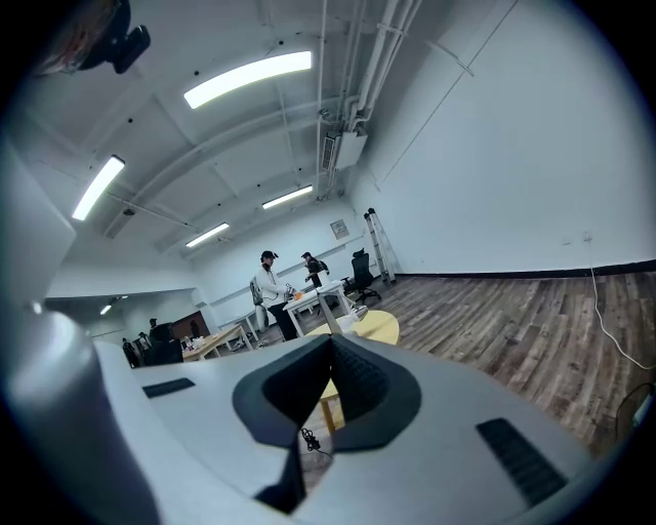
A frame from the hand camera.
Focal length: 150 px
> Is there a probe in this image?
no
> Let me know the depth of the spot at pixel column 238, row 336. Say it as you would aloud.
three hundred ninety-seven centimetres
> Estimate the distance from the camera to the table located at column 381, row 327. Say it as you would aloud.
fifty-nine centimetres
